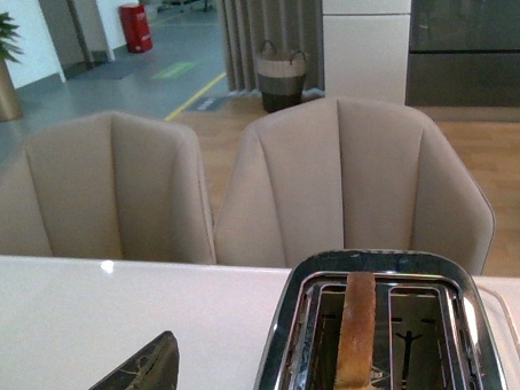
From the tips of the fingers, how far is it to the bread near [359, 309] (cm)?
It's 18.3cm.
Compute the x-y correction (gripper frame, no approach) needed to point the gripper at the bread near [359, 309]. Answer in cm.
The gripper should go 1.1cm right and 10.4cm down.
